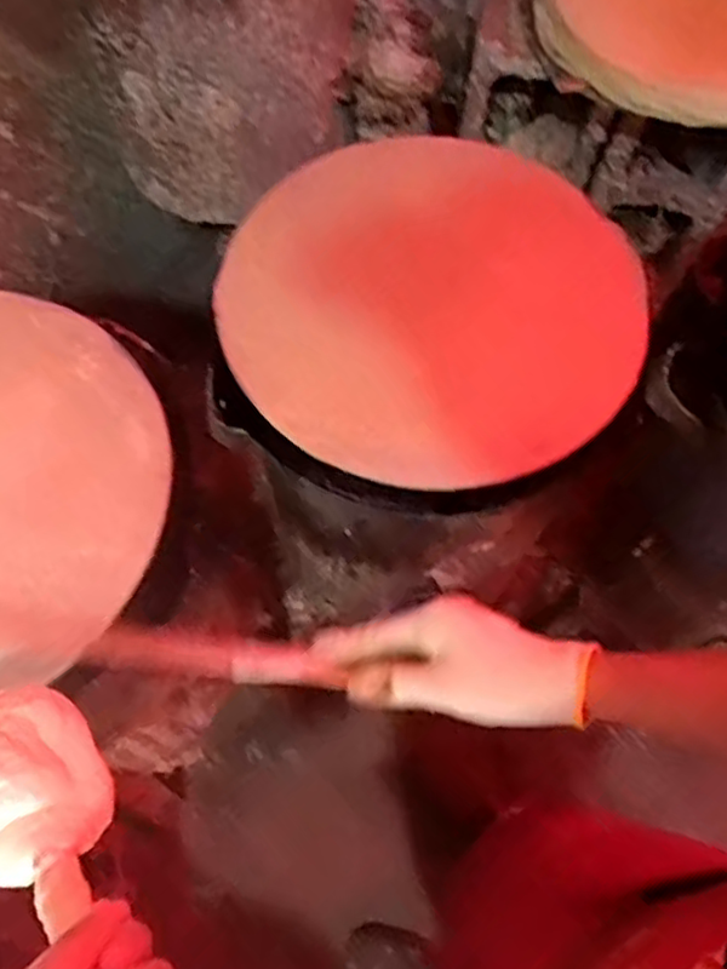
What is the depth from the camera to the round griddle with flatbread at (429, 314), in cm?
66.4
